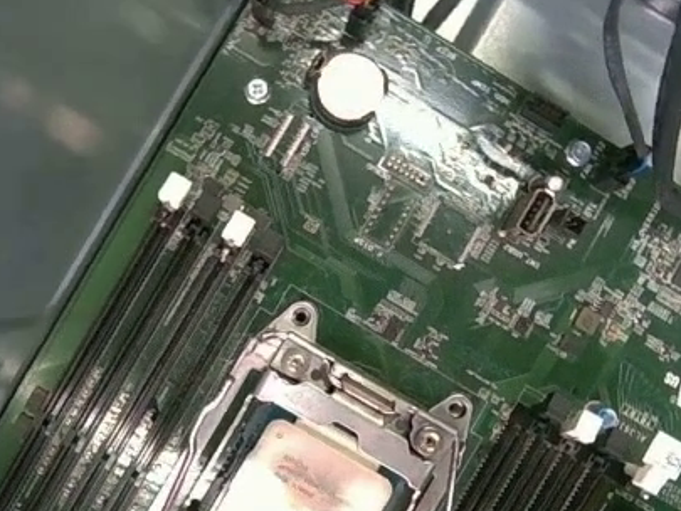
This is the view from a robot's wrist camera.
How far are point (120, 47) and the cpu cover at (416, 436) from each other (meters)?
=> Somewhere around 0.134 meters.
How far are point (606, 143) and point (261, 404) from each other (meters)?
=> Somewhere around 0.134 meters.
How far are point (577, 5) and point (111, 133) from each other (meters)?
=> Somewhere around 0.162 meters.
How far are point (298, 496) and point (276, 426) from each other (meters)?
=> Somewhere around 0.022 meters.
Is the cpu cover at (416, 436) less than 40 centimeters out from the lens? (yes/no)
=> Yes.
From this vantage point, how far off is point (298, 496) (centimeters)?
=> 19.2 centimeters or so.
